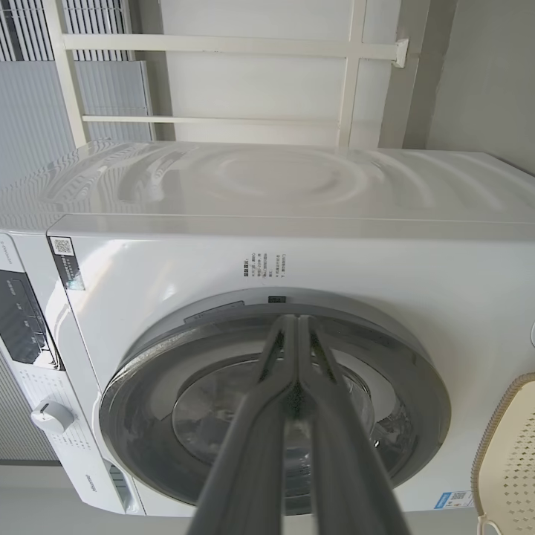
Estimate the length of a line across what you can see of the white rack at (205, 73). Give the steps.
Actual size ≈ 72.7 cm
Edge pixels: (58, 73), (357, 73)
Apparent size = 357 − 58 = 299 px
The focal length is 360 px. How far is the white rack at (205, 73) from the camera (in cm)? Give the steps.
Distance = focal length × actual size ÷ apparent size = 360 × 72.7 ÷ 299 = 87.5 cm
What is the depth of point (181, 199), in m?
0.429
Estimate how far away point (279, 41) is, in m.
0.915
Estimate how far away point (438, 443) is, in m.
0.459
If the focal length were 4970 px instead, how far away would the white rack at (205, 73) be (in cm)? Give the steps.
Distance = focal length × actual size ÷ apparent size = 4970 × 72.7 ÷ 299 = 1208.4 cm
